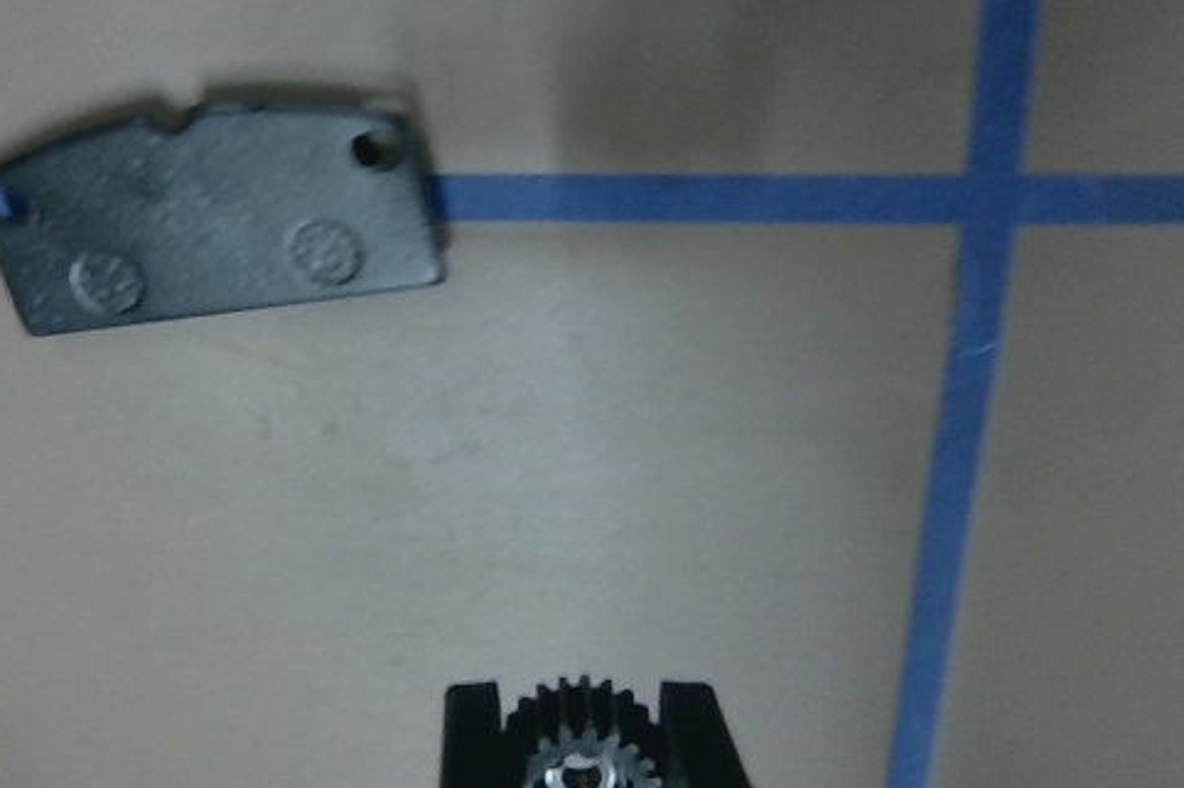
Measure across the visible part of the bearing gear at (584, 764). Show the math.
Real span: about 1.7 cm
Edges: (524, 768), (654, 760)
Span in pixels = sqrt((654 - 524)^2 + (768 - 760)^2) = 130 px
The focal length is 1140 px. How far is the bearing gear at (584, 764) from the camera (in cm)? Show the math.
Distance = focal length * real span / span in pixels = 1140 * 1.7 / 130 = 14.9 cm
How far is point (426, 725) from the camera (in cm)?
28.5
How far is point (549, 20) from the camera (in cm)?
20.7
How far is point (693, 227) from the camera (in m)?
0.22
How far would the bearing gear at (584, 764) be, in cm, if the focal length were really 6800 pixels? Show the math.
Distance = focal length * real span / span in pixels = 6800 * 1.7 / 130 = 88.9 cm
